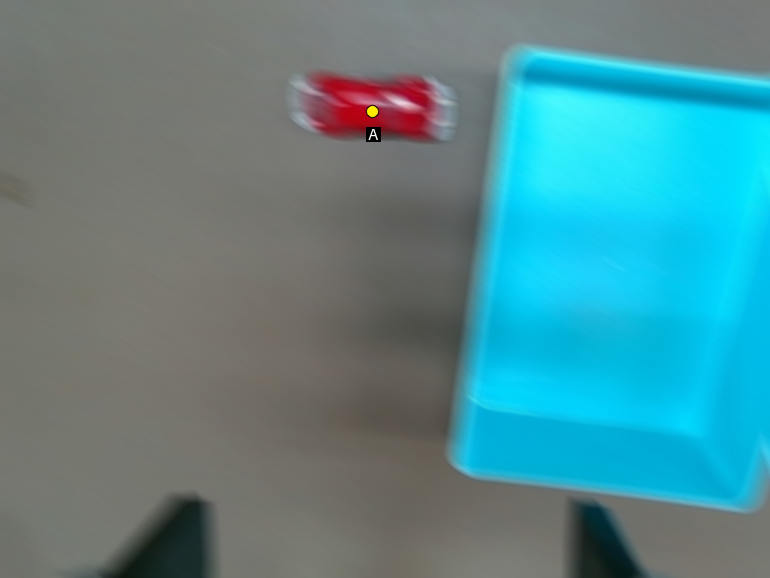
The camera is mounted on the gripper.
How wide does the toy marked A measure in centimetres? 4.0 centimeters
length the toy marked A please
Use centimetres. 11.6 centimeters
